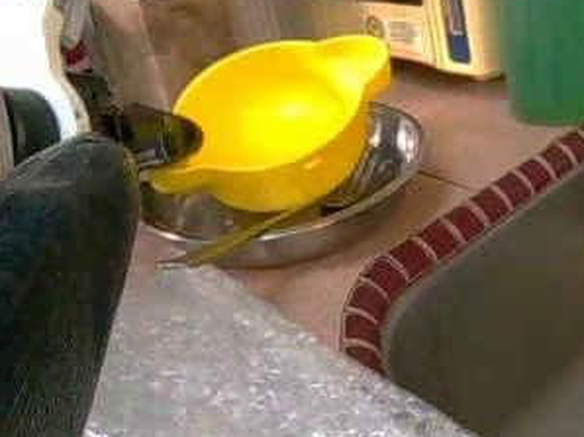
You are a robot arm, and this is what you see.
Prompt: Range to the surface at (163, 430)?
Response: roughly 289 mm

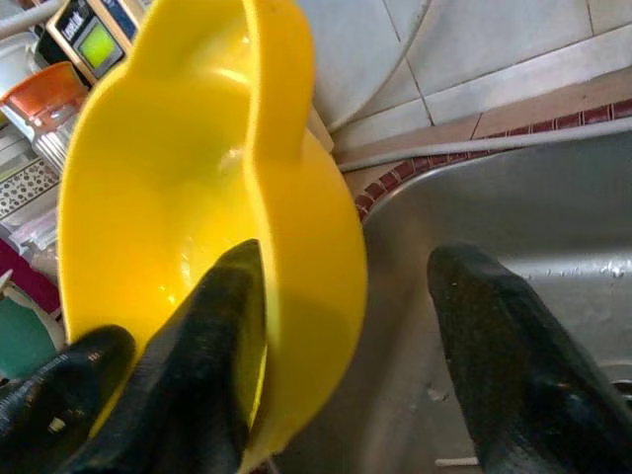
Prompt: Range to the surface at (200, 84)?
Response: roughly 120 mm

